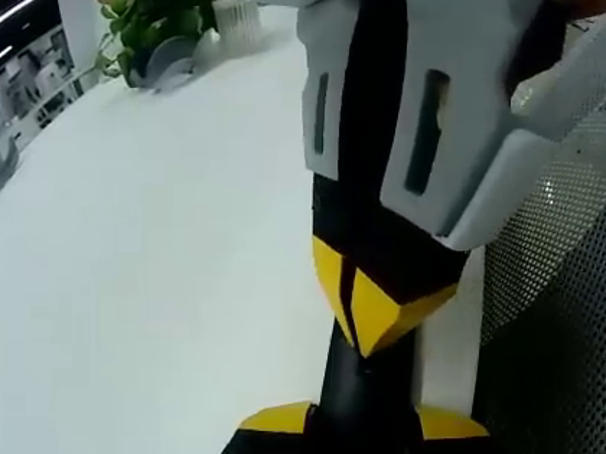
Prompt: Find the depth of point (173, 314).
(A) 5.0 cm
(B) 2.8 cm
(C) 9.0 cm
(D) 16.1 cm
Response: D

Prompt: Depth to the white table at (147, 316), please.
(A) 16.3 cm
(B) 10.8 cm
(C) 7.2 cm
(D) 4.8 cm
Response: A

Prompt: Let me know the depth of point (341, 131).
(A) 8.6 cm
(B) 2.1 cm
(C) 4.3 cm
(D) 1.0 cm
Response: A

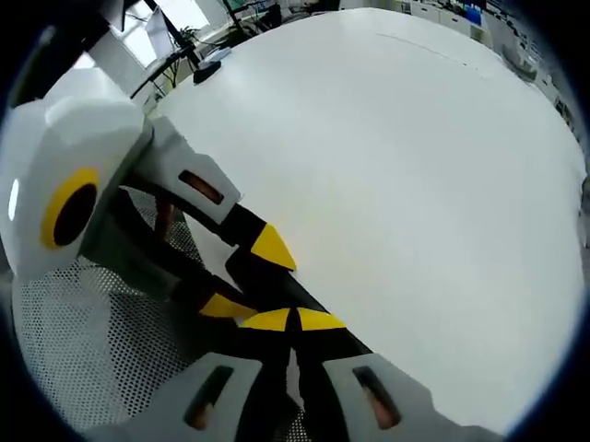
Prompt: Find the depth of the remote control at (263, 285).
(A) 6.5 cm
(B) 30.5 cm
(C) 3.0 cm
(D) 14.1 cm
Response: D

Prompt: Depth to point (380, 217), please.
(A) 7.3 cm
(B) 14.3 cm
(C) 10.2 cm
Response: B

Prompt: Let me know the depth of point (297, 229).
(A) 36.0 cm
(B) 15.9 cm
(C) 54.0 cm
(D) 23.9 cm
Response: B

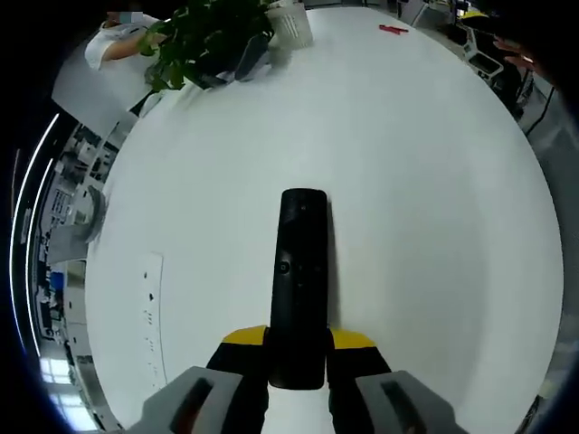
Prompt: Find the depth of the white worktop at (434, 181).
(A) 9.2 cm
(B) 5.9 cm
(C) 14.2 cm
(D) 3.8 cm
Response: C

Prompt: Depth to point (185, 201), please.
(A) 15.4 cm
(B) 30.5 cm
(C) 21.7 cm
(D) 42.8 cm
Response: C

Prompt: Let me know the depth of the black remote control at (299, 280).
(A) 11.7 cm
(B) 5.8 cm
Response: A

